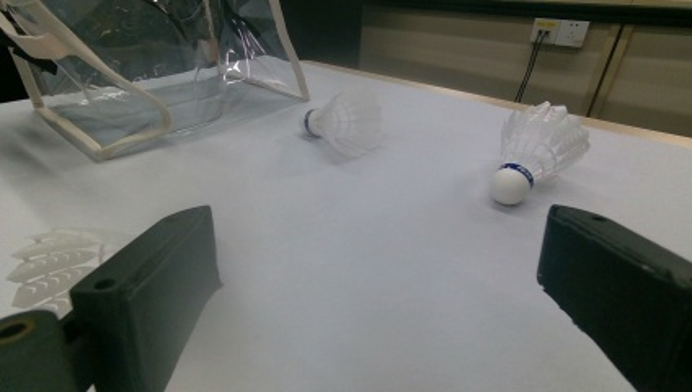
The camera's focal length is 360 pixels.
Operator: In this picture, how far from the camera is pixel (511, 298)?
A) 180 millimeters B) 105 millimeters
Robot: A) 180 millimeters
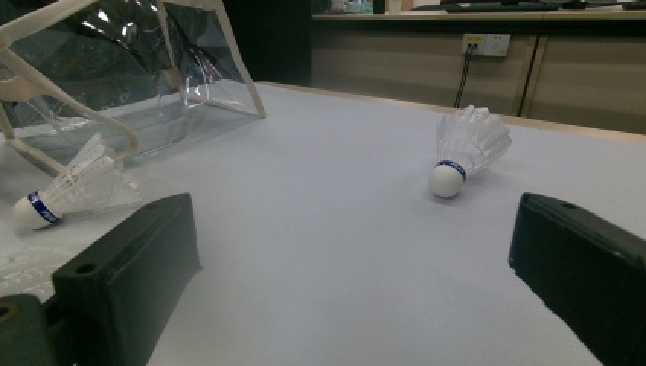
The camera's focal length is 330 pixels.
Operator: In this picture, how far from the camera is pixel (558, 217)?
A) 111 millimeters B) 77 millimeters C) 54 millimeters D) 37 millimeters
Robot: B) 77 millimeters
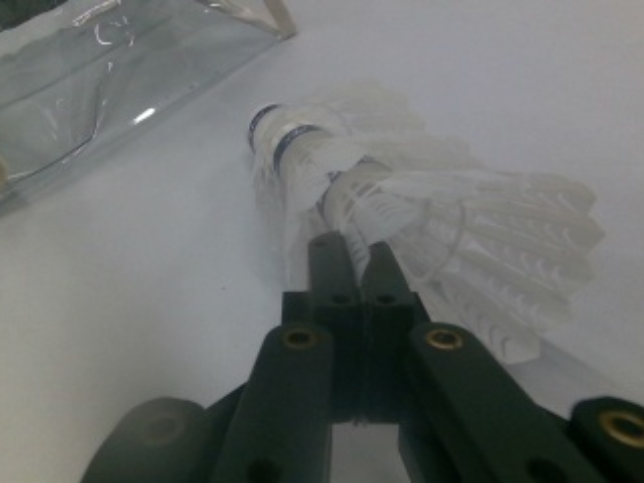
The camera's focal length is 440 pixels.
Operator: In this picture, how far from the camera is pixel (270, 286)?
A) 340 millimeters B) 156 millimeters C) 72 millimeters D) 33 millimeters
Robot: B) 156 millimeters
